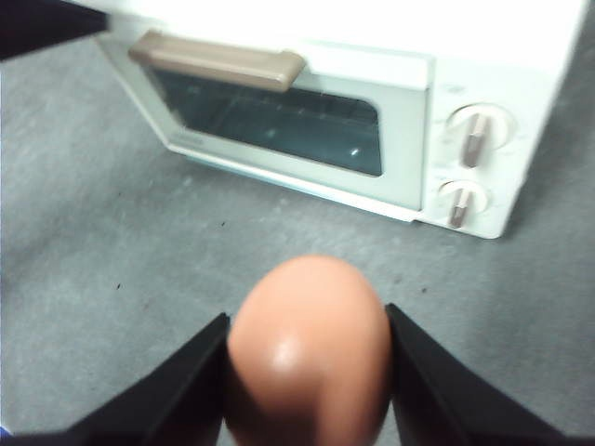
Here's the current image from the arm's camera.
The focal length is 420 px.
Camera distance of point (379, 98)? Round it.
Answer:
27 centimeters
How far is the grey table at (112, 269) from me, looking through this camera? Round it.
Answer:
44 centimeters
What's the camera depth reading for the oven at (409, 139)? Round it.
Answer:
29 centimeters
Camera distance of the egg at (309, 348)? Round it.
Answer:
9 centimeters
For this image, determine the depth of point (508, 130). Round it.
Answer:
25 centimeters
What is the distance between the camera and point (364, 71)? Round it.
Answer:
26 centimeters
Give me the direct distance from the egg at (309, 348) to the grey table at (112, 269). Round it.
Answer:
41 centimeters
